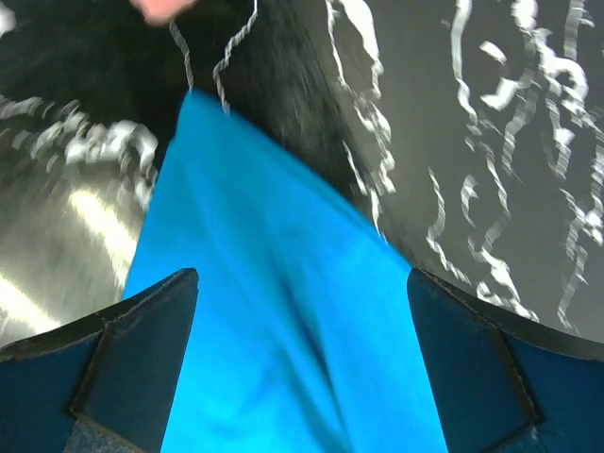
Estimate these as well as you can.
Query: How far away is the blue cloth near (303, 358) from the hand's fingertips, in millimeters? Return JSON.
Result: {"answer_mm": 85}
